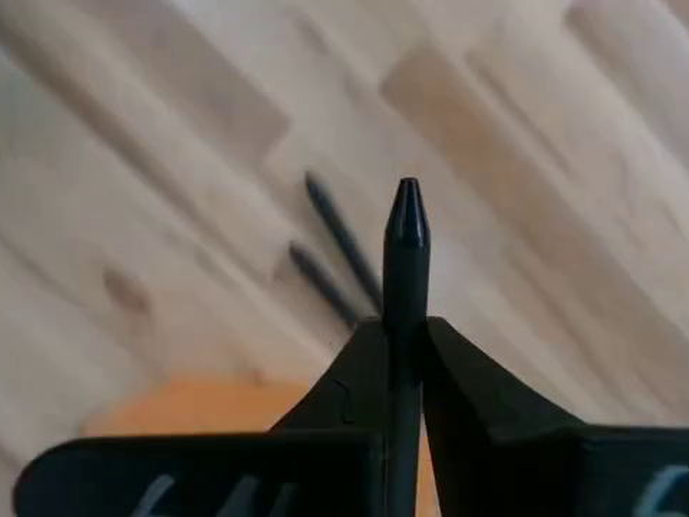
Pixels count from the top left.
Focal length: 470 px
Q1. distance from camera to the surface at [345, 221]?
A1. Roughly 27.7 cm from the viewpoint.

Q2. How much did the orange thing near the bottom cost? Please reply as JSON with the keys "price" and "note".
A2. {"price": null, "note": "The price can't be told from the photo."}

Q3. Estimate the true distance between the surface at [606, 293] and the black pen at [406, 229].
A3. They're about 23.4 cm apart.

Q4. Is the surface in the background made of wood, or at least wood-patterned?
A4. Yes, it has a wood grain.

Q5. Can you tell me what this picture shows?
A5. A black gripper holds a dark, pointed, pen-like object upright above a blurry wood-grained surface, where two more dark sticks and something orange can be seen.

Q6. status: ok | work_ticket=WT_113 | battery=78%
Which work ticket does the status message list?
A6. The work ticket listed is WT_113.

